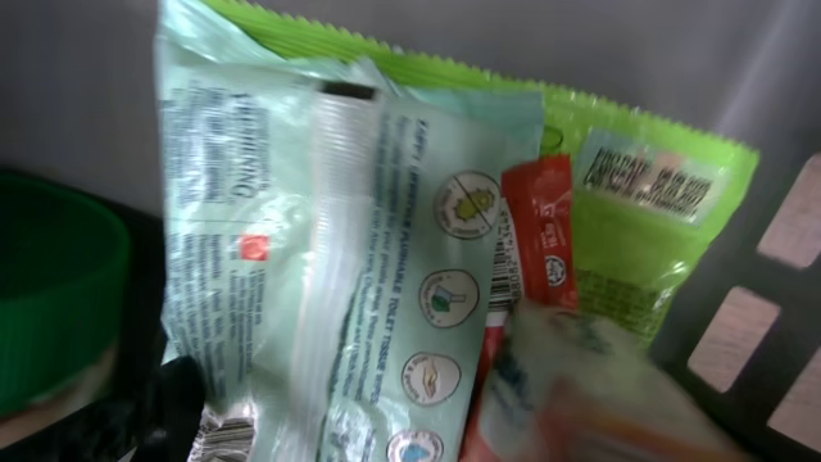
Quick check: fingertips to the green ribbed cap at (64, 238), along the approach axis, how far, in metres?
0.020 m along the approach axis.

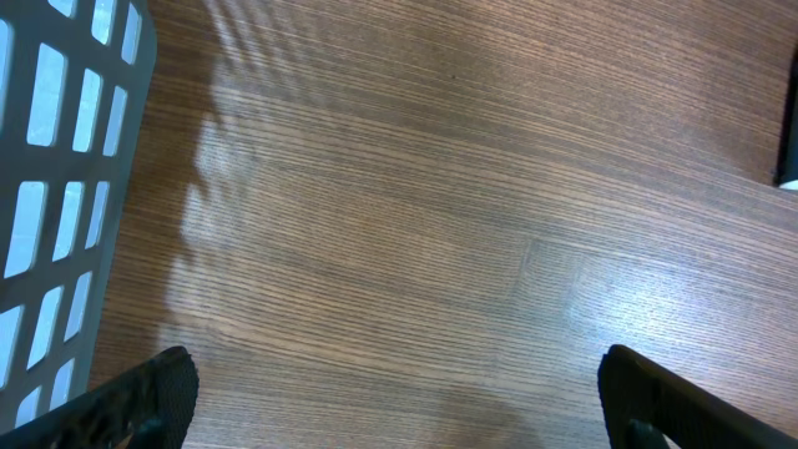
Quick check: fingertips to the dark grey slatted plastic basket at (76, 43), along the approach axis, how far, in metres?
0.074 m along the approach axis.

